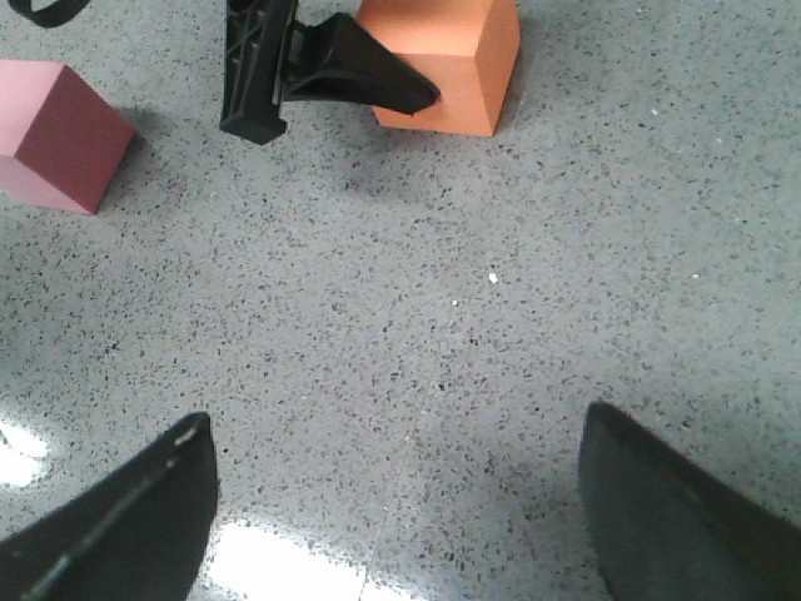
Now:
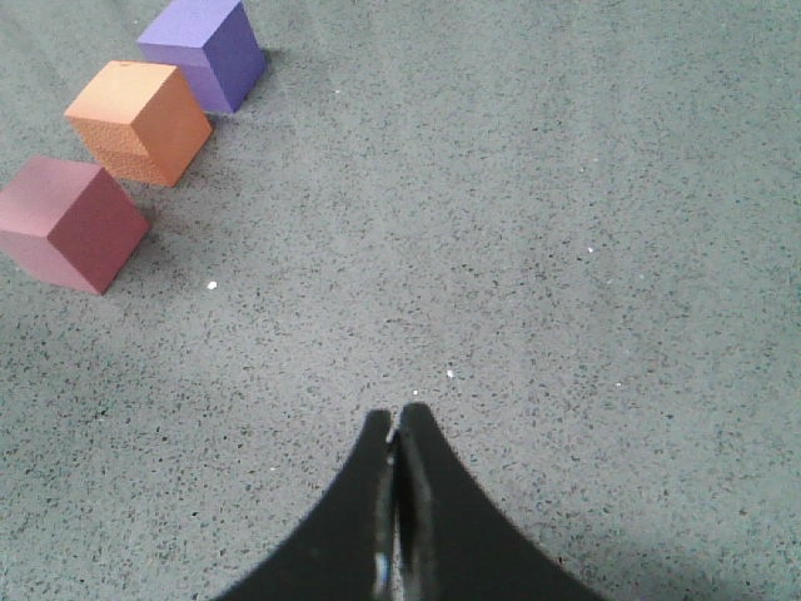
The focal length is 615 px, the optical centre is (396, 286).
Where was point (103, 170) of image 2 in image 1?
[67, 68]
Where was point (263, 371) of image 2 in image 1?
[281, 289]
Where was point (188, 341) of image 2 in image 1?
[194, 260]
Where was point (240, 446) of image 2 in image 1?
[266, 374]
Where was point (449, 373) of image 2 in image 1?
[492, 278]
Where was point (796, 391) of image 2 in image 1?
out of view
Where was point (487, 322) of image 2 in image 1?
[532, 213]
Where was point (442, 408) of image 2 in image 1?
[486, 319]
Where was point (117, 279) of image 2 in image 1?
[107, 195]
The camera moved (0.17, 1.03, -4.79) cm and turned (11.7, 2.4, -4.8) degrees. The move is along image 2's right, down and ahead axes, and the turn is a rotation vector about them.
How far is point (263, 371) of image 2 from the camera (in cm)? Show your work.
Same point in image 1: (281, 289)
Lens distortion: small
With the camera's turn undone = (281, 289) rotated by (-11.7, -2.4, 4.8) degrees = (246, 406)
Shift in y = 406 - 371 = 35 px
Pixels from centre = 406 - 286 = 120 px
Depth = (focal length * move down - pixels from centre * move ahead) / shift = (615 * 1.03 - 120 * (-4.79)) / 35 = (633.45 - (-574.8)) / 35 = 1208.25 / 35 = 34.5 cm
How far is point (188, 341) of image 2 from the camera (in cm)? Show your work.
Same point in image 1: (194, 260)
Lens distortion: small
With the camera's turn undone = (194, 260) rotated by (-11.7, -2.4, 4.8) degrees = (161, 368)
Shift in x = 161 - 188 = -27 px
Pixels from centre = 161 - 396 = -235 px
Depth = (focal length * move right - pixels from centre * move ahead) / shift = (615 * 0.17 - (-235) * (-4.79)) / (-27) = (104.55 - 1125.65) / (-27) = -1021.1 / (-27) = 37.8 cm
